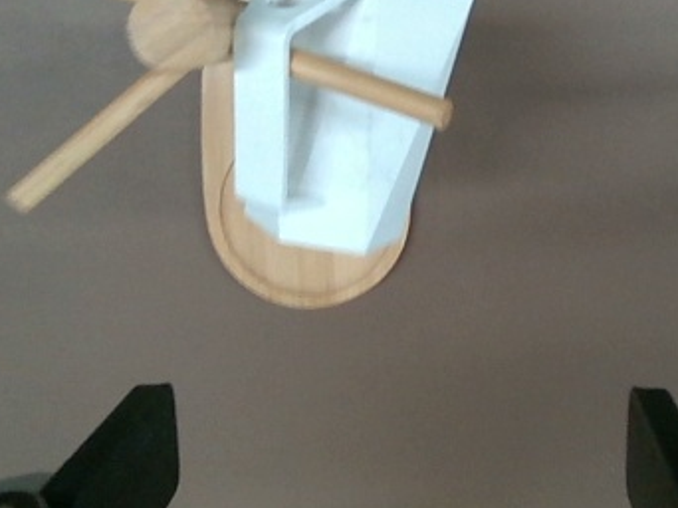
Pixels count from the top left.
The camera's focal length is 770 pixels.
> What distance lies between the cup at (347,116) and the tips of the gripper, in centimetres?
13.0 centimeters
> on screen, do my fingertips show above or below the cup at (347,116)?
below
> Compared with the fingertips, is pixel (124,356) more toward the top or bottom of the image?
top
